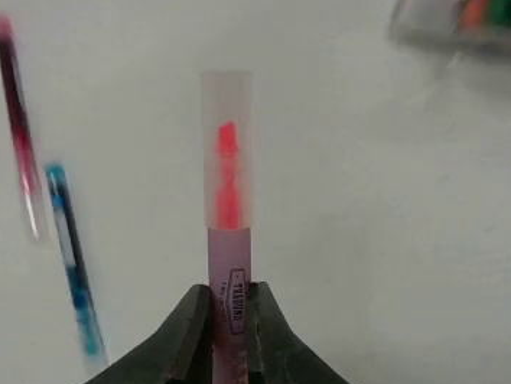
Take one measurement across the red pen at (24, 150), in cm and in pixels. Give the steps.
Real size: about 14.3 cm
Endpoints: (0, 14), (40, 238)
Apparent size = sqrt((40 - 0)^2 + (238 - 14)^2) = 228 px
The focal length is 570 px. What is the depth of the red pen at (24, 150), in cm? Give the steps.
Depth = focal length * real size / apparent size = 570 * 14.3 / 228 = 35.8 cm
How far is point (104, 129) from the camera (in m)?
0.317
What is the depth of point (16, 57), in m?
0.346
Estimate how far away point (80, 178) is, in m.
0.324
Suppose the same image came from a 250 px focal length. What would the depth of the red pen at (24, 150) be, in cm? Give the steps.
Depth = focal length * real size / apparent size = 250 * 14.3 / 228 = 15.7 cm
